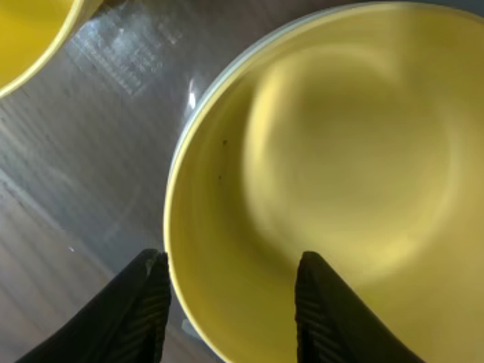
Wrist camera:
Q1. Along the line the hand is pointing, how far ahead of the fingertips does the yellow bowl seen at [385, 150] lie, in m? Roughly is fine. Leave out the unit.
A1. 0.08

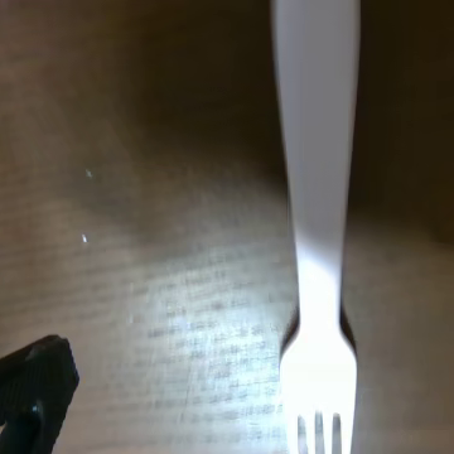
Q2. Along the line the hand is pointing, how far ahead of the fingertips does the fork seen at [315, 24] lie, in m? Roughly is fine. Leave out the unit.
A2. 0.05

